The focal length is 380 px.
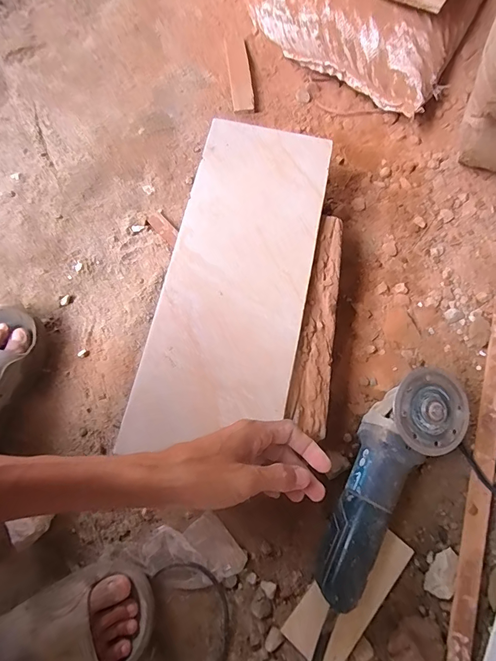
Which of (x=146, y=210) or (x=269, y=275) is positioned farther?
(x=146, y=210)

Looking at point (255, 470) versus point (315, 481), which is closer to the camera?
point (255, 470)

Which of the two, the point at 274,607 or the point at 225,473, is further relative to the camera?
the point at 274,607

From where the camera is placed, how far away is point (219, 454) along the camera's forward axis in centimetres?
32.7

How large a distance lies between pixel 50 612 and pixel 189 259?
0.446 meters

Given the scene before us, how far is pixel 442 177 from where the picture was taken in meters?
0.649

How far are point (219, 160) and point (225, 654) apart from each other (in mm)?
655

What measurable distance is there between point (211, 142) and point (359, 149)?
0.286 m

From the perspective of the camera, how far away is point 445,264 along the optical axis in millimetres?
609

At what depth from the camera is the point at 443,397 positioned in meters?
0.451

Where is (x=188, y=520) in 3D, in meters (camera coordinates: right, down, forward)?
(-0.080, 0.254, 0.512)

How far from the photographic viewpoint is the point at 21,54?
775 millimetres

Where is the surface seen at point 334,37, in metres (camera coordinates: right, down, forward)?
(0.147, -0.499, 0.654)

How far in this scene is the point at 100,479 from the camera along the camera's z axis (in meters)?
0.300

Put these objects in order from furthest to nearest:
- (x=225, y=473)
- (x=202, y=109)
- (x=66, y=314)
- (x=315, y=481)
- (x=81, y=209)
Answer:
(x=202, y=109) > (x=81, y=209) > (x=66, y=314) > (x=315, y=481) > (x=225, y=473)

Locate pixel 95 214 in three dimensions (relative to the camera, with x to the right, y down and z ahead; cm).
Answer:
(-25.8, -19.6, 64.8)

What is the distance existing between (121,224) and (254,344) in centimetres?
33.0

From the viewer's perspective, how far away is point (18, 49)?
775mm

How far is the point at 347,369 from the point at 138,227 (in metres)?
0.407

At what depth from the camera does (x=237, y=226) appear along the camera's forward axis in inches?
20.92

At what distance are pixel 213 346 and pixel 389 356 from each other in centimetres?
26.6

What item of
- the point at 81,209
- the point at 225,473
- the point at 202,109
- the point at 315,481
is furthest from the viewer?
the point at 202,109

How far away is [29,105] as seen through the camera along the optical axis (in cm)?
73.5
